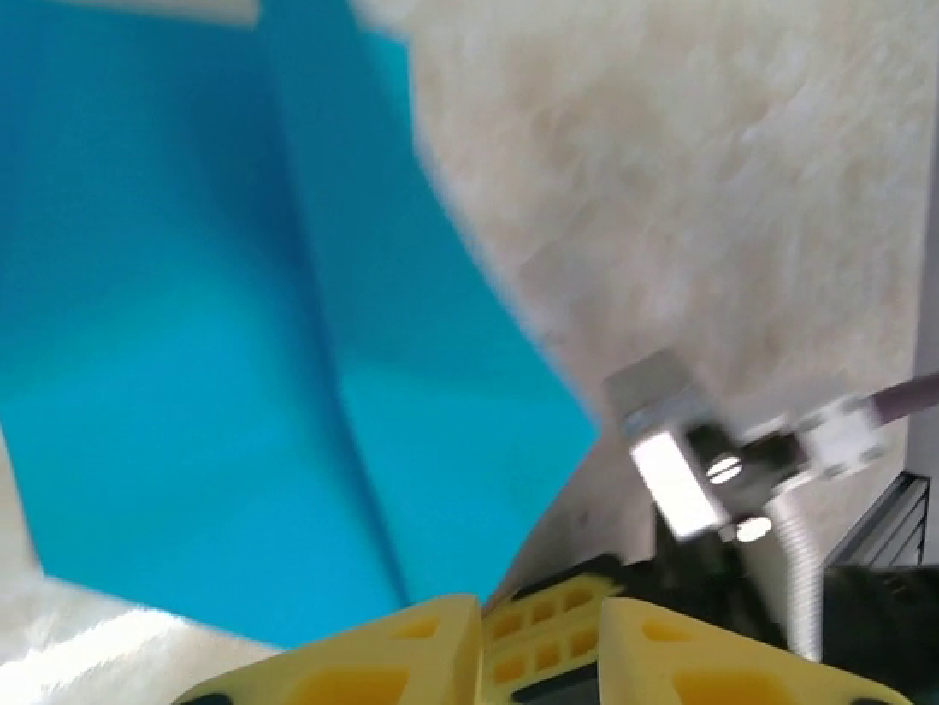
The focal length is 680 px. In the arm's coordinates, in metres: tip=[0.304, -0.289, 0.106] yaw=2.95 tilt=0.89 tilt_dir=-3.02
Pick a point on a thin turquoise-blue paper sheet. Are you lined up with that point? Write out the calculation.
Thin turquoise-blue paper sheet: at (286, 428)
Going straight down, the gripper lands at: (238, 479)
Gap right in the picture ≈ 0.011 m
Gap up in the picture ≈ 0.009 m
Picture right, in the arm's axes = (cos(yaw), sin(yaw)) = (cos(2.95), sin(2.95)) = (-0.982, 0.190)
Picture up, in the arm's axes = (-sin(yaw), cos(yaw)) = (-0.190, -0.982)
Move = gap right × picture right + gap up × picture up = 0.011 × (-0.982, 0.190) + 0.009 × (-0.190, -0.982) = (-0.013, -0.007) m
New position = tip + move = (0.304, -0.289) + (-0.013, -0.007) = (0.291, -0.296) m
Length of the move = √((-0.013)² + (-0.007)²) = 0.015 m
Lined up (within 0.02 m)? 0.015 < 0.02, so yes
